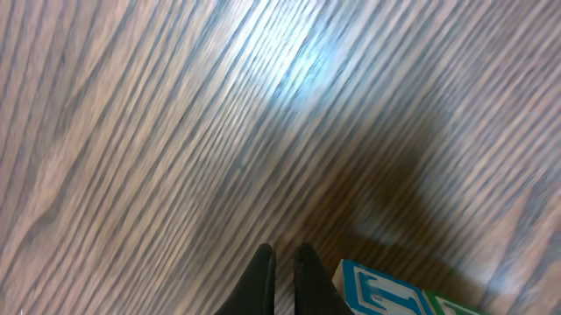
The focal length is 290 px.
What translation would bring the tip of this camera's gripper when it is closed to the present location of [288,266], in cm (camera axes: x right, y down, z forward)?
(0.4, 0.8, 1.4)

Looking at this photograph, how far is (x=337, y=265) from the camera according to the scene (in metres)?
0.106

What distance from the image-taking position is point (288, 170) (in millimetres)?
104

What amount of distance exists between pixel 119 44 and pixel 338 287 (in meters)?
0.119

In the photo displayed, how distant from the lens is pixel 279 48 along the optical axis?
100mm

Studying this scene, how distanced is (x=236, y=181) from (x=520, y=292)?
0.106 m

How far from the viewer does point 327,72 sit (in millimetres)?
98

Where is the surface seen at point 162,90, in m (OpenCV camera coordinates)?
(-0.046, -0.026, 0.109)

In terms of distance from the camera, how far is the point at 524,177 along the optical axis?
0.092 meters

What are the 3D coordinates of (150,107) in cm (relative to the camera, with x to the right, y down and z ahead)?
(-5.1, -2.0, 11.0)

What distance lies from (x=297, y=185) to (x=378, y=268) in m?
0.042

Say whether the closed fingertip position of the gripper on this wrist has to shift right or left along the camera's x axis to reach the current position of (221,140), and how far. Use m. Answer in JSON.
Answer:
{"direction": "left", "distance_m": 0.022}

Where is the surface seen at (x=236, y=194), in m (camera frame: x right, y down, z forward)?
(-0.018, 0.014, 0.109)

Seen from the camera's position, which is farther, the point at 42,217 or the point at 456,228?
the point at 42,217

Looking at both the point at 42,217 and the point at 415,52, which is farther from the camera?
the point at 42,217

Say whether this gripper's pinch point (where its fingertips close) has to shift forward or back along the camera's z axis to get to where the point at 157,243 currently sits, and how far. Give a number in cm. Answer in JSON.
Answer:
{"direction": "forward", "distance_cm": 2.2}

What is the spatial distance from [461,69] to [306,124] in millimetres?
53

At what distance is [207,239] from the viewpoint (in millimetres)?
113

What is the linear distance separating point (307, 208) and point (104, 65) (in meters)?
0.097

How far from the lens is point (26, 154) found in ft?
0.403

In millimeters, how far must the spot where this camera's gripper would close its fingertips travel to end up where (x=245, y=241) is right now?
20

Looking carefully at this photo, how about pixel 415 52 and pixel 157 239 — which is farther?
pixel 157 239

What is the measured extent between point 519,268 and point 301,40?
0.352ft

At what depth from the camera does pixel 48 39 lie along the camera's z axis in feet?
0.374

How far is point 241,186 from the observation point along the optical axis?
0.355 ft
